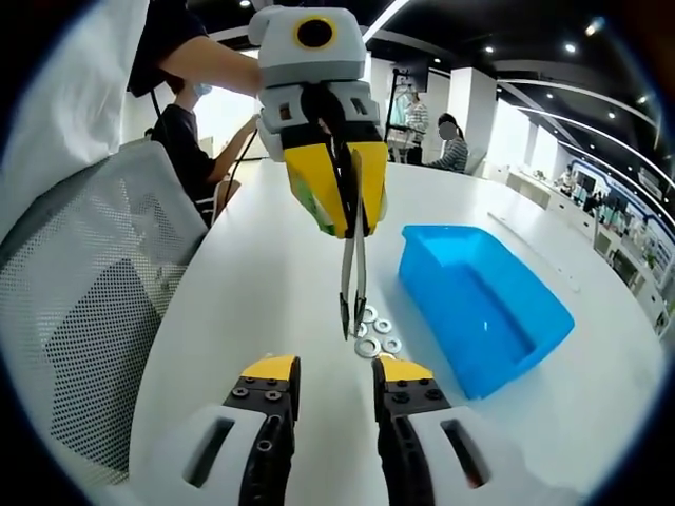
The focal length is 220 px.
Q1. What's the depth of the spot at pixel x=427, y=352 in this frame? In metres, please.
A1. around 0.151 m

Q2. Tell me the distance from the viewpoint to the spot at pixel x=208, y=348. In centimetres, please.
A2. around 13.8 cm

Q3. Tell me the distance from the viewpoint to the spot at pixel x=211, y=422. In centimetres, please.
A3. around 4.4 cm

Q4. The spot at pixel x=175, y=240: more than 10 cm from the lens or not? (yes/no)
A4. yes

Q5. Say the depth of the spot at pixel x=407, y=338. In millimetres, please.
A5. around 163 mm

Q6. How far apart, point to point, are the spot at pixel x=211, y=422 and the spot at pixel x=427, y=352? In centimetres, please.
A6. around 15.3 cm

